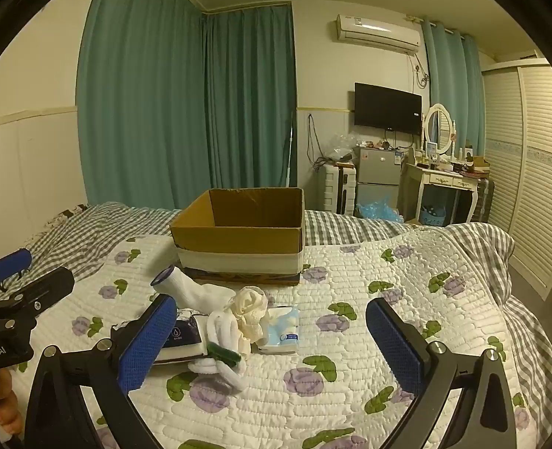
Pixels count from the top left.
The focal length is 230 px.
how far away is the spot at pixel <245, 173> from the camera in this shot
2322 millimeters
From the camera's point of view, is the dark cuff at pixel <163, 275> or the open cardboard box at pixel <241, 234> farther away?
the open cardboard box
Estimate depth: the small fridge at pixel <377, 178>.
1758 millimeters
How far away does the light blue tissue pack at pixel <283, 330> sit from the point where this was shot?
278 millimeters
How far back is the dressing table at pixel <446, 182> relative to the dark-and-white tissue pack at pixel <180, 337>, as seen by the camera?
1418 millimeters
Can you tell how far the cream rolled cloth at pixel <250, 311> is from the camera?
257 millimeters
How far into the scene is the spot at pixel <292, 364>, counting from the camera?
243 millimeters
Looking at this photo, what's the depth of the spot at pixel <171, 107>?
1472 millimeters
